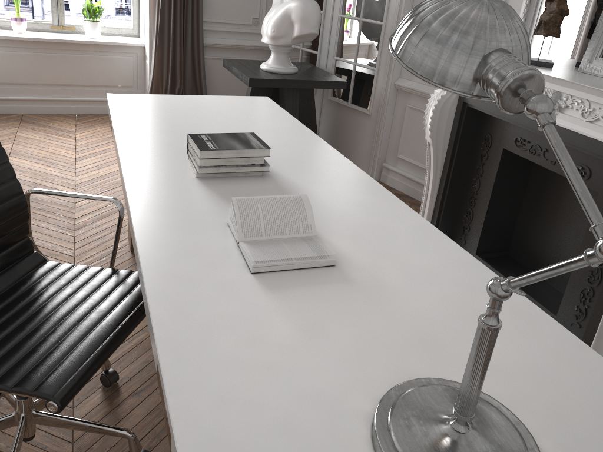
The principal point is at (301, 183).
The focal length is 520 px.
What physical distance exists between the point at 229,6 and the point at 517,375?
433 cm

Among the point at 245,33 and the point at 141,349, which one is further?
the point at 245,33

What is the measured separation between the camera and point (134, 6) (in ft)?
16.5

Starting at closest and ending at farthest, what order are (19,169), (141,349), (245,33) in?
(141,349)
(19,169)
(245,33)

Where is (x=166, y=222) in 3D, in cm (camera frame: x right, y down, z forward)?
(-38, 11, 147)

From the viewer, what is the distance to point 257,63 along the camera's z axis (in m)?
4.16

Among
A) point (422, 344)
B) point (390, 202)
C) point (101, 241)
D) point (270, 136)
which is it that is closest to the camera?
point (422, 344)

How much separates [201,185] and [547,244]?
2.06m

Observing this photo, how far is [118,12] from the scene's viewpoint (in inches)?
300

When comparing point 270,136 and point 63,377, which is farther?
point 270,136

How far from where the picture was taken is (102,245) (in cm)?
277

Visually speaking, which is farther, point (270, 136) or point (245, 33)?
point (245, 33)

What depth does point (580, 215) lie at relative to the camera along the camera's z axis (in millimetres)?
2667

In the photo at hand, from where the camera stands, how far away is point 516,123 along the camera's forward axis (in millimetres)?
2564

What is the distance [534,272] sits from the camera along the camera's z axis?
666 millimetres

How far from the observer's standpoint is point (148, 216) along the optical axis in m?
1.50

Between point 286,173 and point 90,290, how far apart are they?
784mm

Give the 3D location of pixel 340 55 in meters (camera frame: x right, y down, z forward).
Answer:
(0.31, -1.05, 4.22)

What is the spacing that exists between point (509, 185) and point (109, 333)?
7.70 feet

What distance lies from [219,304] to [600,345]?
1779 millimetres

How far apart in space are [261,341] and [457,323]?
0.45 meters

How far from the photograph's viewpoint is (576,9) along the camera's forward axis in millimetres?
2647

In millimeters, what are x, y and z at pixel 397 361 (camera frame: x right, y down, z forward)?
(191, 353, 1033)
